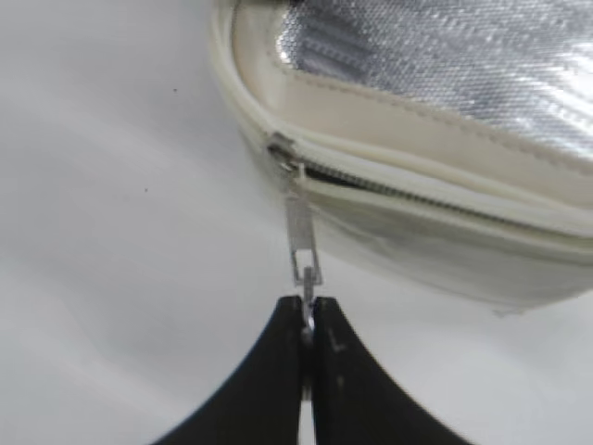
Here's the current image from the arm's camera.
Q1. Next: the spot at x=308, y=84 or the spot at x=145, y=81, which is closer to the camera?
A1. spot at x=308, y=84

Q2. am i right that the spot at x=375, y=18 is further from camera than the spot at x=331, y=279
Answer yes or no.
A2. no

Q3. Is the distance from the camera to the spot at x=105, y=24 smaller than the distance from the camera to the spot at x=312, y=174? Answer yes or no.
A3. no

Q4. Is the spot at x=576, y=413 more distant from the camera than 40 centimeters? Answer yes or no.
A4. no

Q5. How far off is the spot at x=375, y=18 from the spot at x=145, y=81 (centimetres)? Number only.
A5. 20.0

